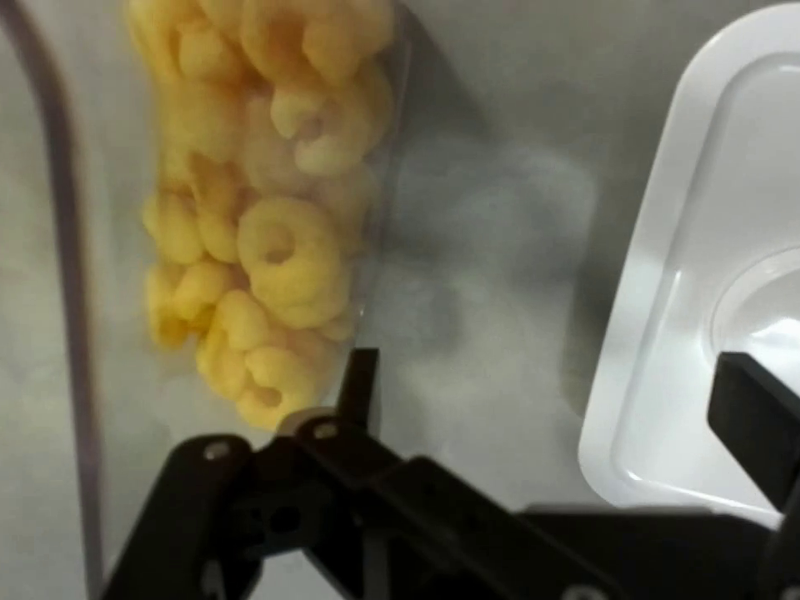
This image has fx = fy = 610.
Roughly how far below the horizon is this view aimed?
About 59°
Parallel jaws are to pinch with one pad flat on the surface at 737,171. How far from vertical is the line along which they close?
About 0°
